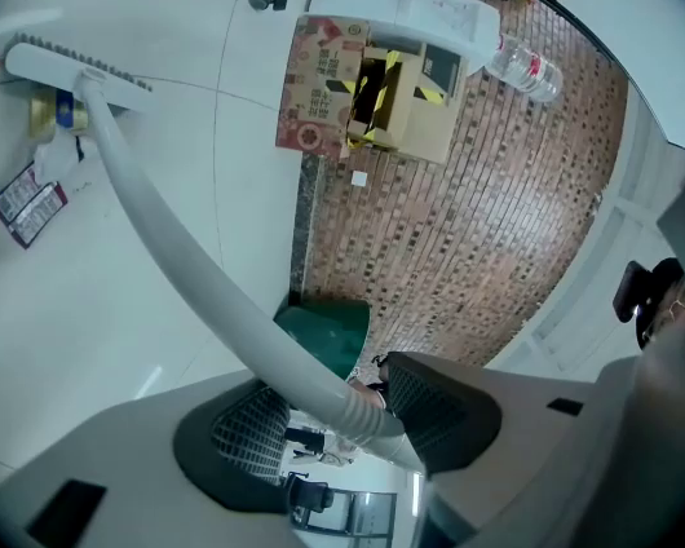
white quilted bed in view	no
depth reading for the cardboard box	56.8 centimeters
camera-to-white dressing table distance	no white dressing table visible
